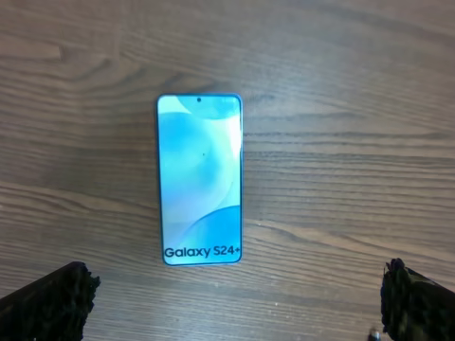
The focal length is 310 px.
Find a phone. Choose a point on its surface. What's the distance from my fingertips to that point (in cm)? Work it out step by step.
Where the fingertips would meet: pixel (238, 280), depth ≈ 9.5 cm
Phone: pixel (199, 117), depth ≈ 26.9 cm
Ahead = object depth - fingertip depth = 26.9 - 9.5 = 17.4 cm
Right of the fingertips ≈ -3.6 cm
Down from the fingertips ≈ -8.0 cm
Distance = √(ahead² + right² + down²) = √(17.4² + (-3.6)² + (-8.0)²) = 19.5 cm
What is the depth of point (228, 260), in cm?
29.2
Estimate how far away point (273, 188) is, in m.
0.296
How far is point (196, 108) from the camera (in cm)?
26.7
